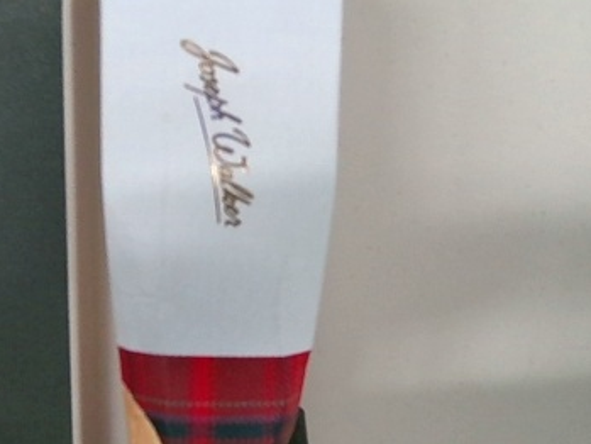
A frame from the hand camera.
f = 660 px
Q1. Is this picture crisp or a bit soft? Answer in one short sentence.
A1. The picture is a bit soft and blurry, without crisp fine detail.

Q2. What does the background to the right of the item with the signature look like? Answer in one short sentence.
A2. It is a plain, pale beige surface with soft shadows on it.

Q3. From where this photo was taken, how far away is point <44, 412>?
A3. 0.213 metres

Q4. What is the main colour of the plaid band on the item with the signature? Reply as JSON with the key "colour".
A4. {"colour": "red"}

